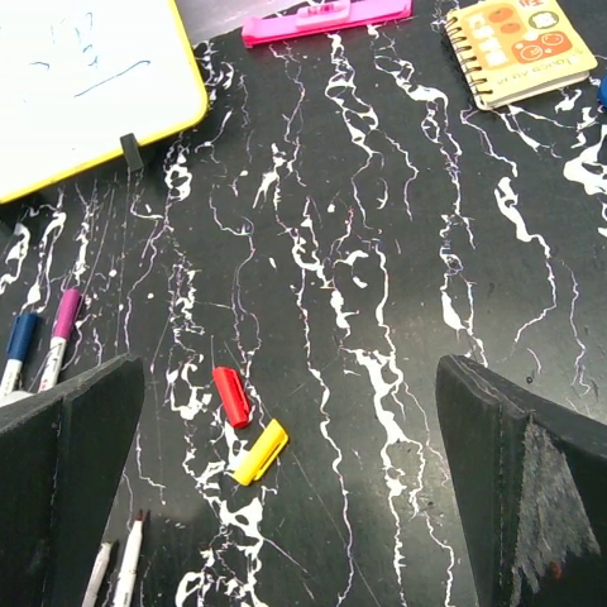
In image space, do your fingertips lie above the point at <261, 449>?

Yes.

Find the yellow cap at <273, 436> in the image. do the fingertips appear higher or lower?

The fingertips are higher in the image.

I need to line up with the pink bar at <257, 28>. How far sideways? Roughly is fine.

4 cm left, approximately.

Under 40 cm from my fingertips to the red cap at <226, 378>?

Yes

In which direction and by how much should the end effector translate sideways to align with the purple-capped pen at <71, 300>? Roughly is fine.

About 19 cm left.

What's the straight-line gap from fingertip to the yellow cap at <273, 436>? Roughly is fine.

The gap is 16 cm.

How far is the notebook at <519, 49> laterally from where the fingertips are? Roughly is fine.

Around 16 cm right.

